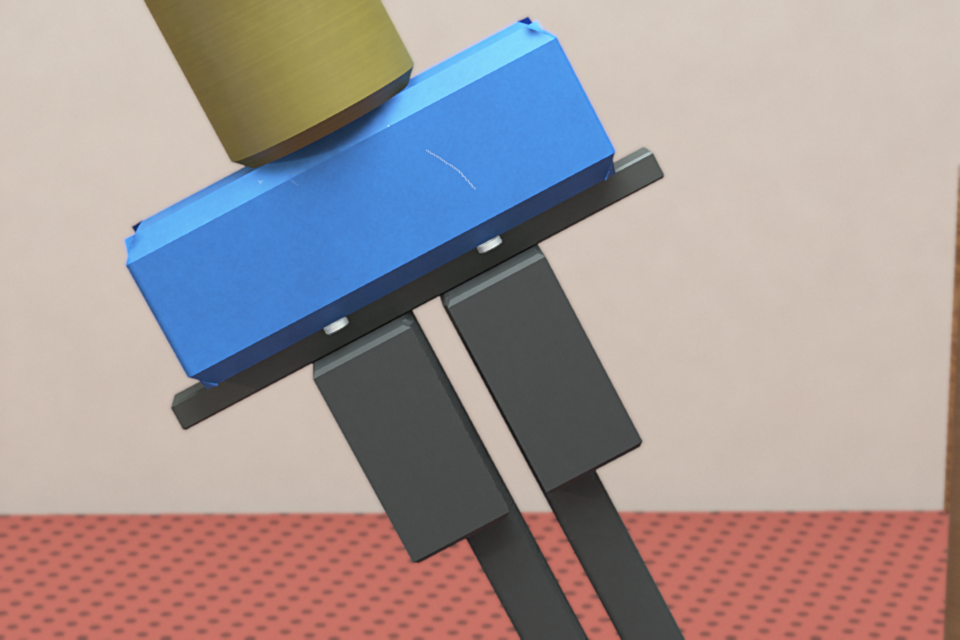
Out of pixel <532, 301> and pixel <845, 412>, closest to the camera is pixel <532, 301>.
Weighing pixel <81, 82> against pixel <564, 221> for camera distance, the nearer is pixel <564, 221>.
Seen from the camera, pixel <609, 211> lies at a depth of 3.12 m.
